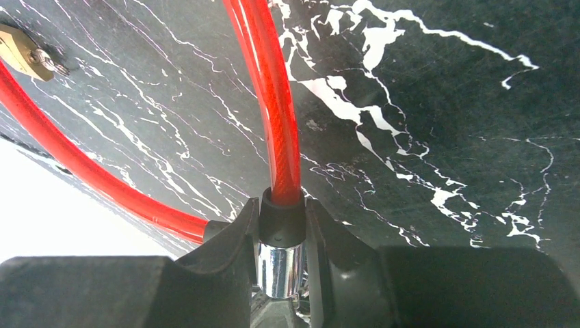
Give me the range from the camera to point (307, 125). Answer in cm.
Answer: 14.9 cm
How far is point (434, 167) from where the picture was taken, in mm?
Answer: 134 mm
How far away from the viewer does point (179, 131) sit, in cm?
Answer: 21.0 cm
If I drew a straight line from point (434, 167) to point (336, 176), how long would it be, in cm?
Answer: 5.4 cm
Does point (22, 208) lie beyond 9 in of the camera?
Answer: yes
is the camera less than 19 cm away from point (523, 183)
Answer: yes
